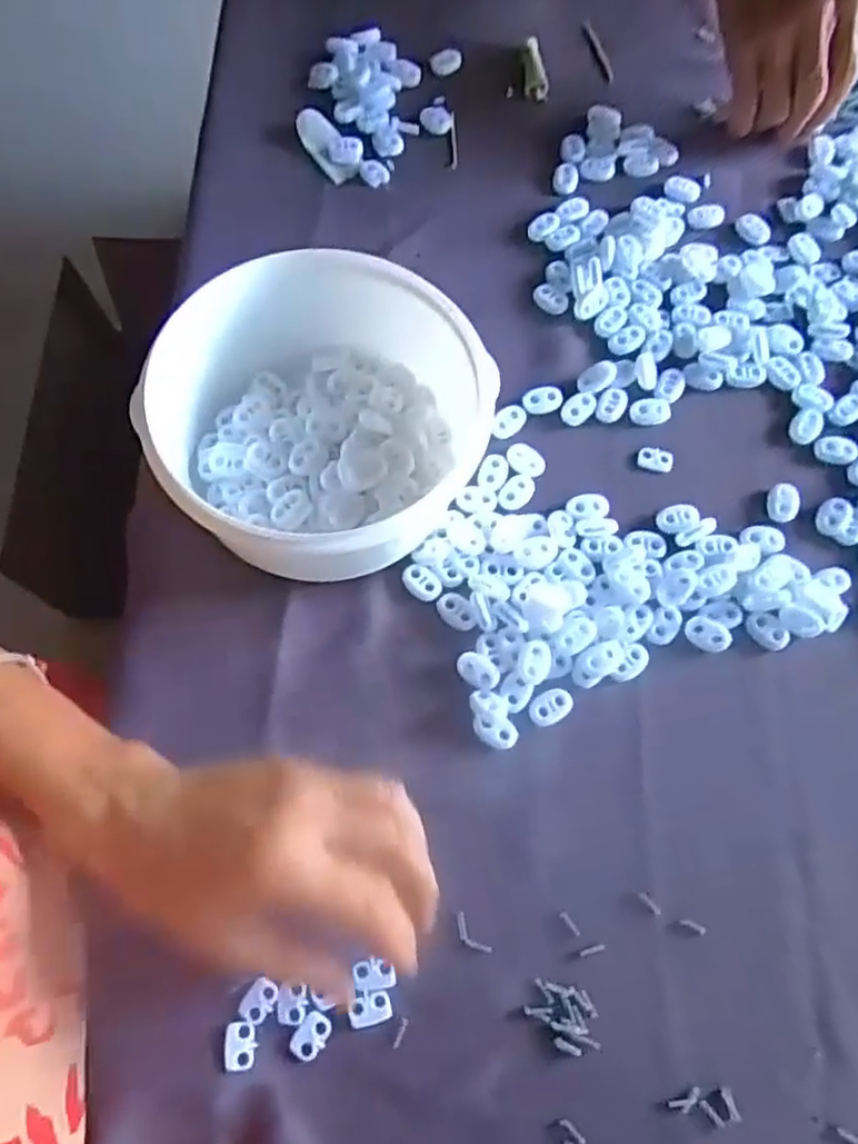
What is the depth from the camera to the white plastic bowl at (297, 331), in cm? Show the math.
Edges: (129, 415), (495, 415)
Actual size across the line of sight ≈ 18.9 cm
Apparent size = 495 − 129 = 366 px
Focal length ≈ 740 px
Depth = focal length × actual size ÷ apparent size = 740 × 18.9 ÷ 366 = 38.2 cm
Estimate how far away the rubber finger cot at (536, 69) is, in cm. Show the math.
Edges: (531, 36), (538, 102)
Actual size across the line of sight ≈ 4.7 cm
Apparent size = √((538 − 531)² + (102 − 36)²) = 66 px
Depth = focal length × actual size ÷ apparent size = 740 × 4.7 ÷ 66 = 52.7 cm
